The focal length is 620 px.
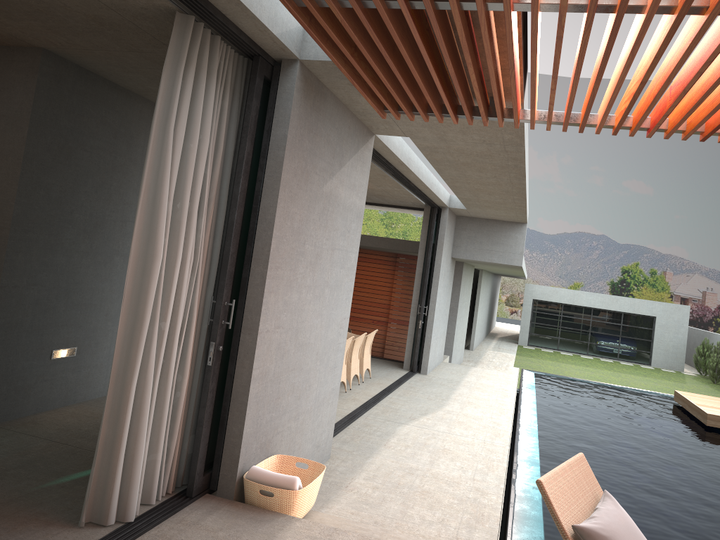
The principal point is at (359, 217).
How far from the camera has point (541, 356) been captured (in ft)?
80.1

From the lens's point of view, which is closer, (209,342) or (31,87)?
(209,342)

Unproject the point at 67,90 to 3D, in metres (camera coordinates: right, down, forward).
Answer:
(-2.43, -1.06, 5.15)

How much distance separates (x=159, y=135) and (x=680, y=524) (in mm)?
5617

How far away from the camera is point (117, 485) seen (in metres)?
3.45

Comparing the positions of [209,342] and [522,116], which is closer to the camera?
[209,342]

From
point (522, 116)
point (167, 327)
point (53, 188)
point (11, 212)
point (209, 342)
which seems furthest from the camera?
point (53, 188)

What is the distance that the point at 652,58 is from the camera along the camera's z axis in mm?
2927

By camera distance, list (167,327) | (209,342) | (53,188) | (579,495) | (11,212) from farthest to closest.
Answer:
(53,188) > (11,212) > (209,342) > (167,327) > (579,495)

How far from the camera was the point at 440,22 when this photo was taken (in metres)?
2.92

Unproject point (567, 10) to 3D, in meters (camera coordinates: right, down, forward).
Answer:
(0.87, -0.87, 2.61)

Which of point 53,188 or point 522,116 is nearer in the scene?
point 522,116

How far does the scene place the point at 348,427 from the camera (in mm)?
7395

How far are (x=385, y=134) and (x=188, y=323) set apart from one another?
3.09 m

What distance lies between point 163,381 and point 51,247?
211 centimetres

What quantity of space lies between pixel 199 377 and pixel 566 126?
3035 mm

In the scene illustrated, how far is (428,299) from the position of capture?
40.0 feet

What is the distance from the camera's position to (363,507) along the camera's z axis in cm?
502

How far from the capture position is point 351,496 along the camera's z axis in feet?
17.1

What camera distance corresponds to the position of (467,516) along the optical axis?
16.8 feet

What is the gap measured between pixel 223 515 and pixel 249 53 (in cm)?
296

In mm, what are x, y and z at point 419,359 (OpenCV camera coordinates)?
(1175, 2804, 12286)

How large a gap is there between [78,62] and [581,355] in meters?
26.2
